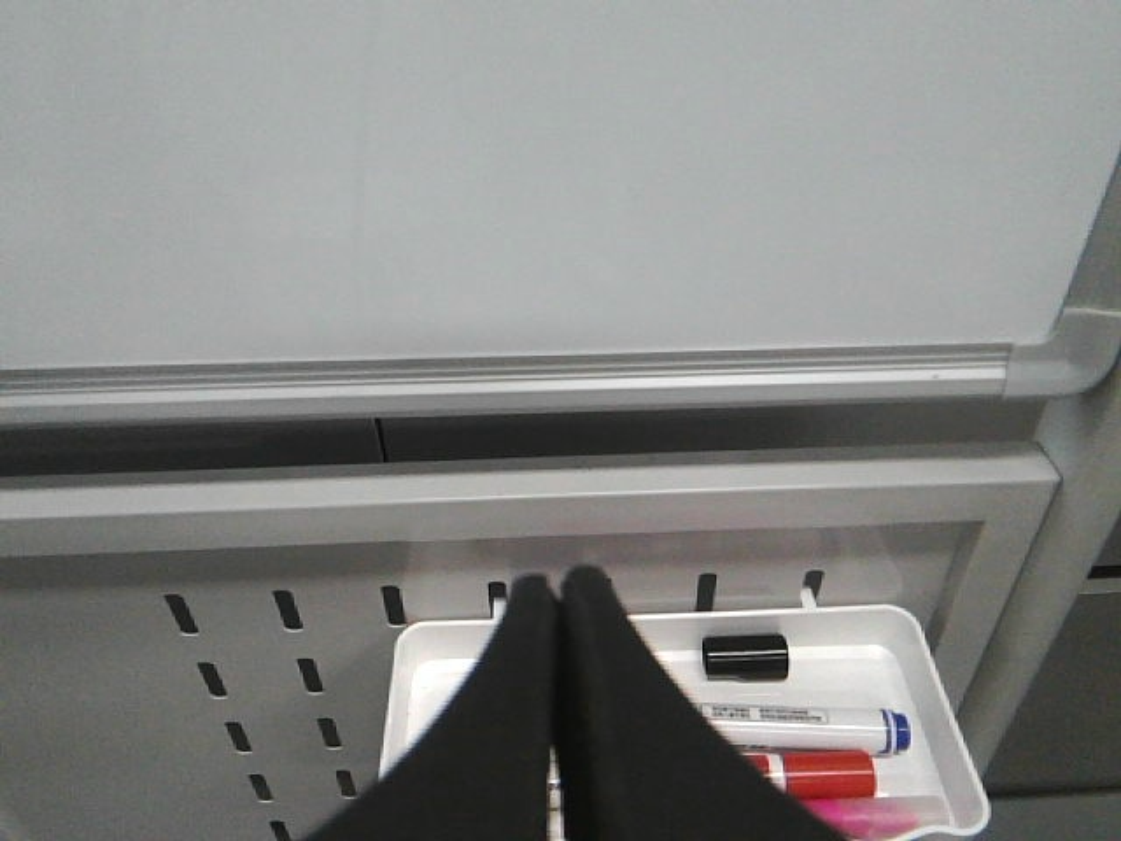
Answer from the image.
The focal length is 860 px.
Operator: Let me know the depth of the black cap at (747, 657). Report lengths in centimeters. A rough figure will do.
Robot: 33 centimeters
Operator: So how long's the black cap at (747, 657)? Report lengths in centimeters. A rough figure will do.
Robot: 3 centimeters
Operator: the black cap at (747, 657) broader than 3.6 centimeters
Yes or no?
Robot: no
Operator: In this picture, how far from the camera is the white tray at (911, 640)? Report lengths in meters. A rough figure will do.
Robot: 0.32 meters
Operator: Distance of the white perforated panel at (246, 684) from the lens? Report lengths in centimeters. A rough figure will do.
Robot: 35 centimeters
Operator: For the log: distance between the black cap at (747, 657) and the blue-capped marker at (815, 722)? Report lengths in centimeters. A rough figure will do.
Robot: 3 centimeters
